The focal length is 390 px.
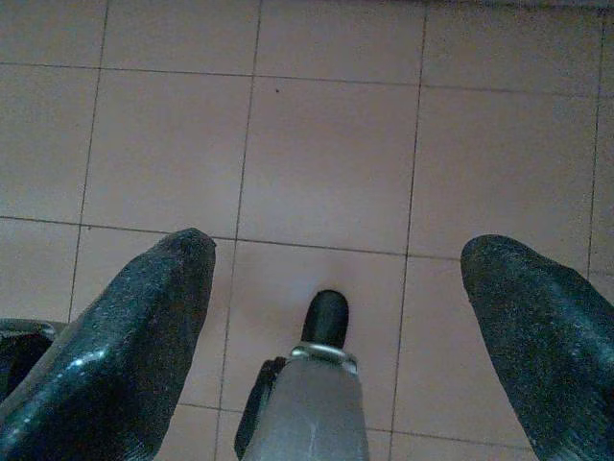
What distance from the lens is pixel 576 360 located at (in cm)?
6.0

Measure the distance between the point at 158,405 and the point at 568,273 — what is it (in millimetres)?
81

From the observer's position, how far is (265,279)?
2.175 feet

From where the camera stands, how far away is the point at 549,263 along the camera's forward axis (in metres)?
0.076

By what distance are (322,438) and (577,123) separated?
69.3cm

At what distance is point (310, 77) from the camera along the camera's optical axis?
670 millimetres

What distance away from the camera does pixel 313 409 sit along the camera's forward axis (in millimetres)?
212

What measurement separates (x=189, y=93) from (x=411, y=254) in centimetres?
48.1

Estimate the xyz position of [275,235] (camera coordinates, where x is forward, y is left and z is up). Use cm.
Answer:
(66.4, 4.7, -2.1)

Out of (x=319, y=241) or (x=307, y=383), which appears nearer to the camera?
(x=307, y=383)

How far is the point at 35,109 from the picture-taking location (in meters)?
0.706

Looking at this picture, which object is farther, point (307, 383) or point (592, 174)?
point (592, 174)

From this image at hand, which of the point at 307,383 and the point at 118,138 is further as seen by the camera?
the point at 118,138

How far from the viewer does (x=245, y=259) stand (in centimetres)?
66.6

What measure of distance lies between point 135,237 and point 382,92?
50.4cm

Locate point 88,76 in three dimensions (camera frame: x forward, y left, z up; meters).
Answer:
(0.700, 0.393, 0.270)

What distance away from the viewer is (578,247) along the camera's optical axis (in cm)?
62.7

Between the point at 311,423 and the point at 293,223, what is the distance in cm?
47.8

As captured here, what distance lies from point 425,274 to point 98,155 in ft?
2.024

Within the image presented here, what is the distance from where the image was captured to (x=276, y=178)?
668 mm

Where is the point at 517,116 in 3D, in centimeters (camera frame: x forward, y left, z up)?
(64.0, -36.5, 18.0)
